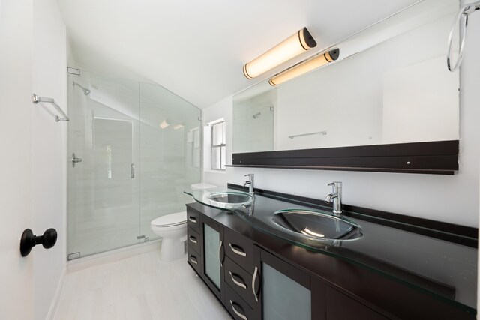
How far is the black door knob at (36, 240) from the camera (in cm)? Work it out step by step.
Endpoints: (19, 242), (56, 241)
Actual size: about 11.0 cm
Size in the image = sqrt((56 - 19)^2 + (242 - 241)^2) = 37 px
Focal length: about 190 px
Distance = focal length * actual size / size in the image = 190 * 11.0 / 37 = 56.5 cm
